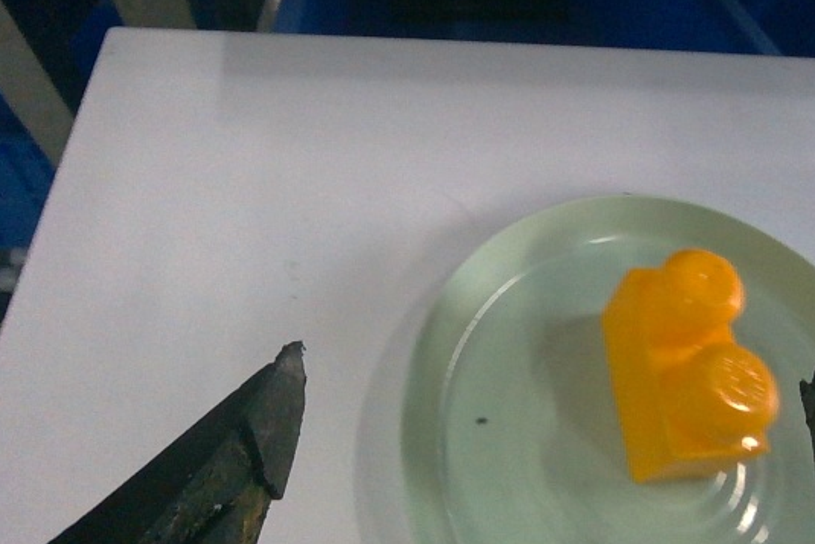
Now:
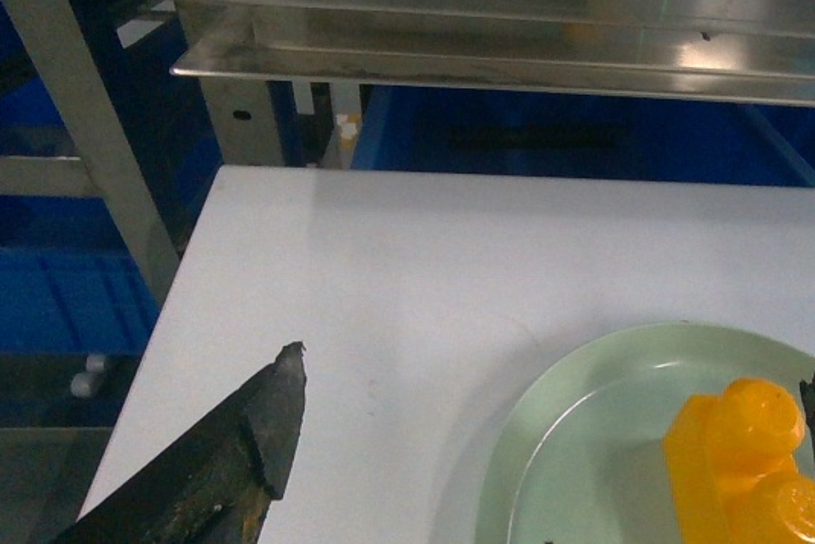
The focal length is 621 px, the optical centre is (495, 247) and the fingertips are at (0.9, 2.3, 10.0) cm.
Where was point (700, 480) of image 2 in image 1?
[636, 353]
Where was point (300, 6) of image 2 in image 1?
out of view
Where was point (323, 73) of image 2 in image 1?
out of view
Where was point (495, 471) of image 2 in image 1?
[425, 352]
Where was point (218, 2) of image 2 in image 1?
out of view
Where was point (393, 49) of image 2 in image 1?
out of view
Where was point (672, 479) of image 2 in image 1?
[610, 352]
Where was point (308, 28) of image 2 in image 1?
out of view
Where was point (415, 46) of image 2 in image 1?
out of view
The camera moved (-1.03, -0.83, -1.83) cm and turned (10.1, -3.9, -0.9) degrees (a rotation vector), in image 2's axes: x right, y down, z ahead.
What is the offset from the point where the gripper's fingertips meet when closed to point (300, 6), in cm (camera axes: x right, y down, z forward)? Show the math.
In image 1: out of view, so can't triangulate
Depth ≈ 25.6 cm
Right of the camera = (x - centre x) · depth / focal length = (300 - 495) · 25.6 / 621 = -8.0 cm
Down from the camera = (y - centre y) · depth / focal length = (6 - 247) · 25.6 / 621 = -9.9 cm
From the fingertips = (right, down, depth) - fingertips = (-8.0, -9.9, 25.6) - (0.9, 2.3, 10.0) = (-8.9, -12.2, 15.6) cm
Would closing now pinch that exact spot? no
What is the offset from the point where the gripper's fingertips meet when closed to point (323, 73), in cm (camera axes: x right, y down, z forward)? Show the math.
In image 1: out of view, so can't triangulate
Depth ≈ 26.7 cm
Right of the camera = (x - centre x) · depth / focal length = (323 - 495) · 26.7 / 621 = -7.4 cm
Down from the camera = (y - centre y) · depth / focal length = (73 - 247) · 26.7 / 621 = -7.5 cm
From the fingertips = (right, down, depth) - fingertips = (-7.4, -7.5, 26.7) - (0.9, 2.3, 10.0) = (-8.3, -9.8, 16.7) cm
Would closing now pinch that exact spot? no
